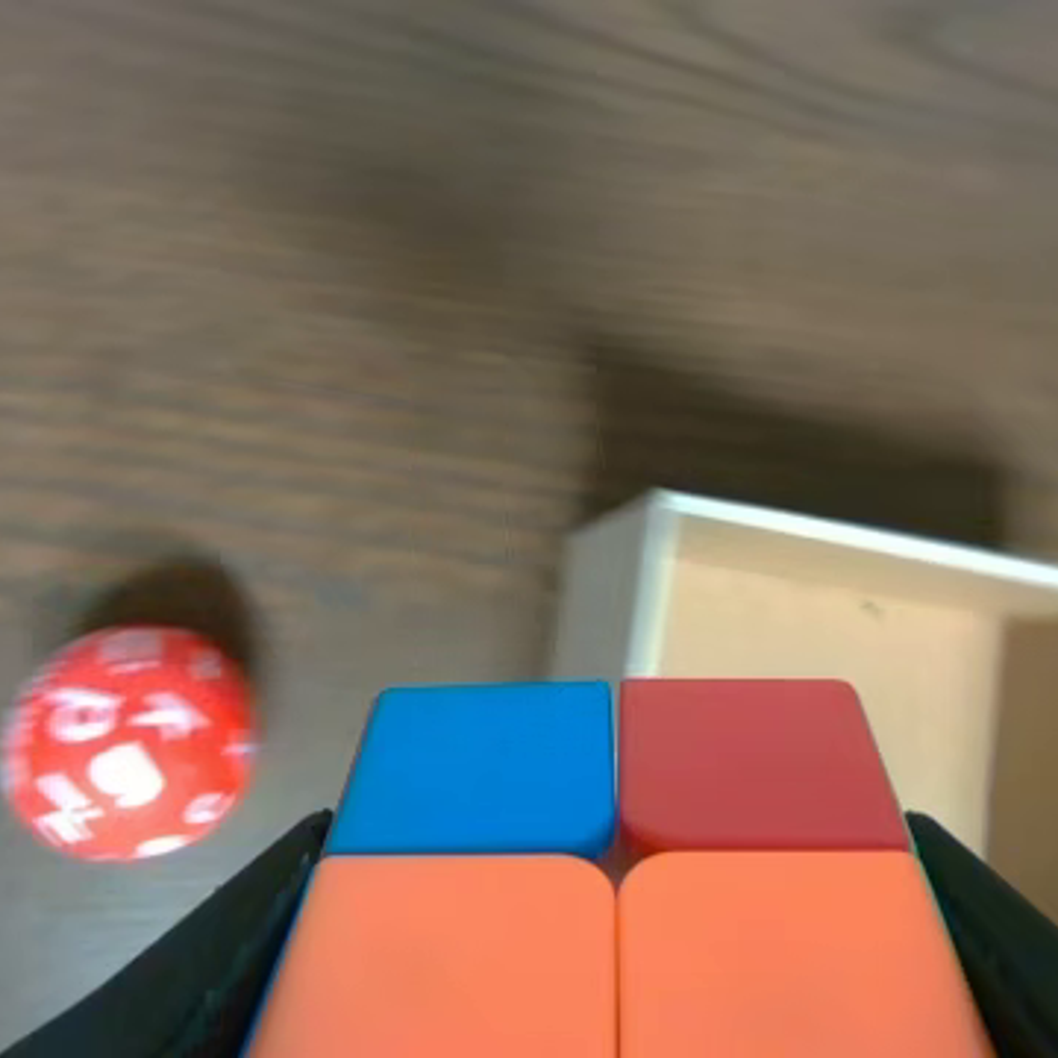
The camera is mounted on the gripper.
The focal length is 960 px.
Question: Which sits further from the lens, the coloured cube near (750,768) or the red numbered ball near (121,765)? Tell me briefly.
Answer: Probably the red numbered ball.

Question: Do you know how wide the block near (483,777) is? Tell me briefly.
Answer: 0.023 meters or so.

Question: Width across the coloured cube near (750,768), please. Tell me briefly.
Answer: About 0.023 meters, judging by the image.

